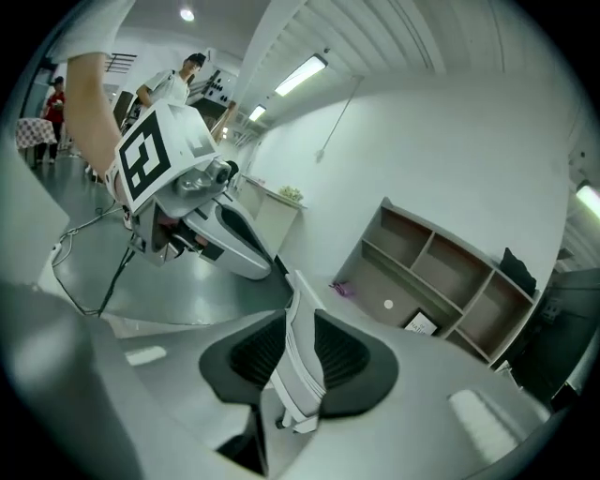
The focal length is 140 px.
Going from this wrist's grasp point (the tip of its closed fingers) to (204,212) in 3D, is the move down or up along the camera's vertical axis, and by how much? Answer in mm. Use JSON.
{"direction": "up", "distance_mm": 78}

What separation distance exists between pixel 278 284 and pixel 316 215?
2.427 ft

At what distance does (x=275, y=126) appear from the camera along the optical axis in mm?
3133

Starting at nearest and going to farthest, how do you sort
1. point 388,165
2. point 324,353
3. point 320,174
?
point 324,353 < point 388,165 < point 320,174

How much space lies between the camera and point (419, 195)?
642 mm

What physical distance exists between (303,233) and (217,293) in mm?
888

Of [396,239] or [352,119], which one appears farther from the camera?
[352,119]

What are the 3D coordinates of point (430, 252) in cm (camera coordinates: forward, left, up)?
(55.8, -65.5, -6.2)

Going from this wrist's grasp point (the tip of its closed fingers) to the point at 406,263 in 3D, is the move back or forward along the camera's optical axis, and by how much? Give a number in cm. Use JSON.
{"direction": "forward", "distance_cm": 53.8}

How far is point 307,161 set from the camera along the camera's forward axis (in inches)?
61.90

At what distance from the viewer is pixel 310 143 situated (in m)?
1.616

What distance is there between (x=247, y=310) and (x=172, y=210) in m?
0.994

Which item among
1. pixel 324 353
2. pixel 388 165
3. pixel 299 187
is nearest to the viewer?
pixel 324 353

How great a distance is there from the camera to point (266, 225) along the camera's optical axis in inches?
42.42

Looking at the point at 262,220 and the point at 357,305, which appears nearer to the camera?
the point at 357,305

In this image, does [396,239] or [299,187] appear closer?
[396,239]

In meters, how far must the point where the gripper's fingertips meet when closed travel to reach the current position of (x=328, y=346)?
0.041

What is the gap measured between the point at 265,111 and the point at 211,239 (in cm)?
483.5

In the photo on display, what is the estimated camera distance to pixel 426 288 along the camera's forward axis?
54.7 centimetres

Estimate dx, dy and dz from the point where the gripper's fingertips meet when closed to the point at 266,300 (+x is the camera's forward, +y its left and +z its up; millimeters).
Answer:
(960, 256, -428)

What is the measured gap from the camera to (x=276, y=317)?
9.4 centimetres

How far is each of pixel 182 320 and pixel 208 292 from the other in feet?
0.880

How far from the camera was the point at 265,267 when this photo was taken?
14.3cm

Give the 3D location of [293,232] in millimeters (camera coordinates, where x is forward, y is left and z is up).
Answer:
(1476, 60, 76)

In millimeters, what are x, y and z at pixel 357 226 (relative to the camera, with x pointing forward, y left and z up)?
(930, -397, 95)

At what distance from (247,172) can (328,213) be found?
12.339 feet

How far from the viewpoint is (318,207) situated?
1.271 m
